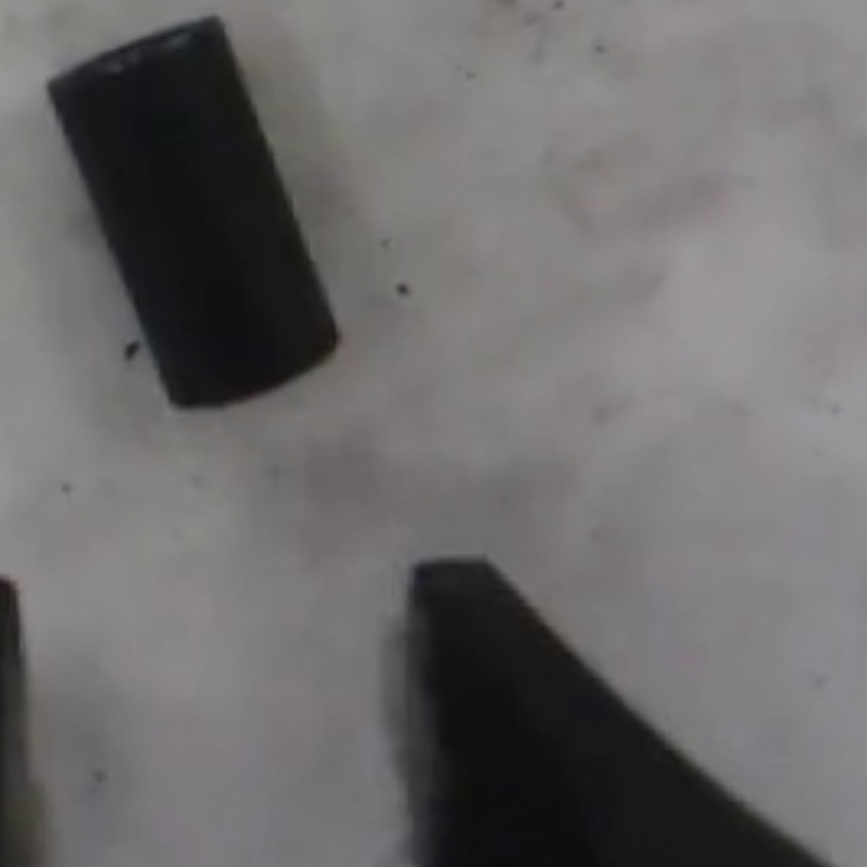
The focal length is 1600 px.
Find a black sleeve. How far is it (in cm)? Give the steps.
Position in the image: (190, 206)
Opposite edges: (128, 43), (266, 391)
Span in pixels = √((266 − 128)² + (391 − 43)²) = 374 px
Actual span ≈ 3.5 cm
Depth = focal length × actual span ÷ span in pixels = 1600 × 3.5 ÷ 374 = 15.0 cm
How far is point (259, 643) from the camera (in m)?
0.166
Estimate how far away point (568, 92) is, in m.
0.163
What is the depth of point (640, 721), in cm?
9.3
